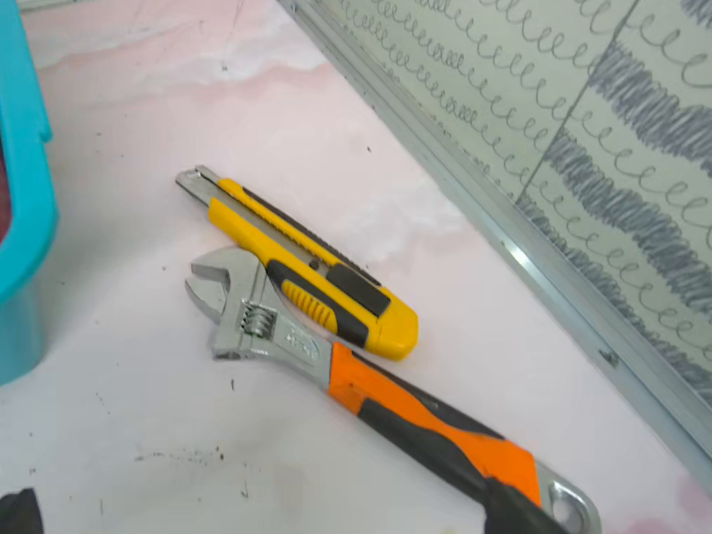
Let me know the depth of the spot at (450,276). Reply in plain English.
Somewhere near 28.1 centimetres.

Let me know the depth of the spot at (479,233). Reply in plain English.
Somewhere near 30.2 centimetres.

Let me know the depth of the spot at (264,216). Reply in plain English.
Somewhere near 25.7 centimetres.

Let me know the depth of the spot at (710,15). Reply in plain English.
Somewhere near 25.1 centimetres.

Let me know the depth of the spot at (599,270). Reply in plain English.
Somewhere near 35.3 centimetres.

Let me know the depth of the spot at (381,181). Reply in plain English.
Somewhere near 31.1 centimetres.

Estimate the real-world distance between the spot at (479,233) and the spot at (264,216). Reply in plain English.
Close to 12.9 centimetres.

